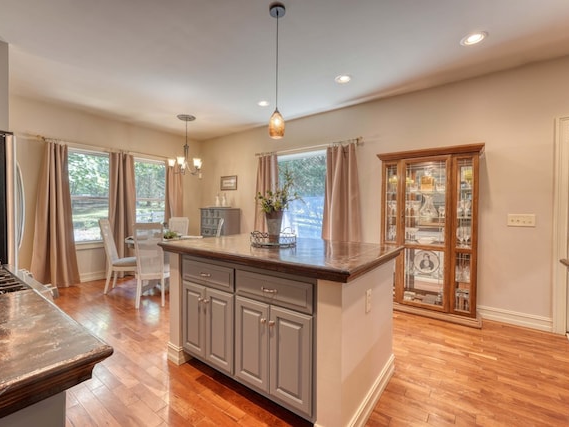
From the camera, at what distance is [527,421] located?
169 cm

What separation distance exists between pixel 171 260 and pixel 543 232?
3594mm

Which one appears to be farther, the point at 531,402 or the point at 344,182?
the point at 344,182

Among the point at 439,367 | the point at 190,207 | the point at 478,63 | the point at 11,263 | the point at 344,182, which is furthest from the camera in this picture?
the point at 190,207

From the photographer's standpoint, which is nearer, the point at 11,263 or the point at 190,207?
the point at 11,263

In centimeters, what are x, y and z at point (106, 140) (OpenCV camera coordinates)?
(-301, -123, 464)

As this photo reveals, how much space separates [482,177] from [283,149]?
9.34ft

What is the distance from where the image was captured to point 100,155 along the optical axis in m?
4.63

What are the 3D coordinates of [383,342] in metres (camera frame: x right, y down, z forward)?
(0.69, 0.90, 1.98)

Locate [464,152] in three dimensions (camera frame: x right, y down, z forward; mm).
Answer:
(1876, -638, 2978)

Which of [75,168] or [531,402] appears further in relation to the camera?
[75,168]

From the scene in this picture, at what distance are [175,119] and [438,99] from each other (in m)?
3.93

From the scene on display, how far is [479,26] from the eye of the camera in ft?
7.60

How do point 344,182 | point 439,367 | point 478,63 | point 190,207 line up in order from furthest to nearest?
point 190,207 → point 344,182 → point 478,63 → point 439,367

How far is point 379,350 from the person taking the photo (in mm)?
1913

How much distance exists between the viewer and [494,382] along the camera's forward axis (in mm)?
2048

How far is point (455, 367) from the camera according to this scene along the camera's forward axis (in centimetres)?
223

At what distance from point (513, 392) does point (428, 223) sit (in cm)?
175

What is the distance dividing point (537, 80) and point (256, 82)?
2.93 m

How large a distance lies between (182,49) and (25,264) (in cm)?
384

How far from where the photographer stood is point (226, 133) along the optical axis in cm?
559

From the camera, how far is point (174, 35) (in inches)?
94.8

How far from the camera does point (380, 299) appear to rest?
6.24 feet
